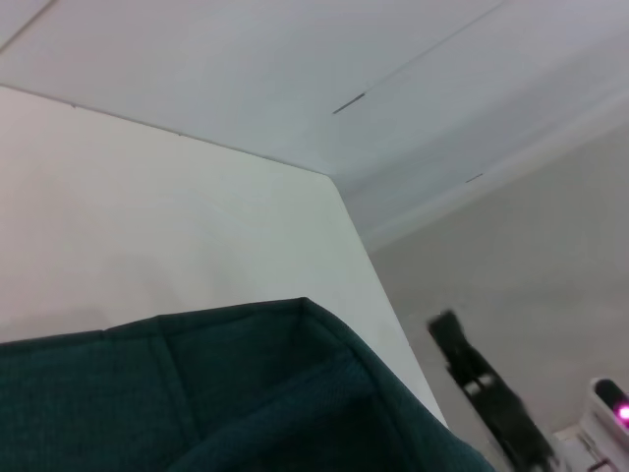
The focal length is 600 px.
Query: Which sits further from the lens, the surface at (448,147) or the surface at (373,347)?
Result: the surface at (448,147)
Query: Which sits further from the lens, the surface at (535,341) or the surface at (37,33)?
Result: the surface at (535,341)
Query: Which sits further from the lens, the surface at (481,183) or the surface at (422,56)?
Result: the surface at (481,183)
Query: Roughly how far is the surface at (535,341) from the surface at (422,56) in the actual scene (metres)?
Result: around 1.132 m
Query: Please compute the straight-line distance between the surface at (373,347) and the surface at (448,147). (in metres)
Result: around 0.410 m
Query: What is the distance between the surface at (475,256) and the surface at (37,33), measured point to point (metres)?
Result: around 1.369 m
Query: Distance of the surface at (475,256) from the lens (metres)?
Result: around 1.598 m
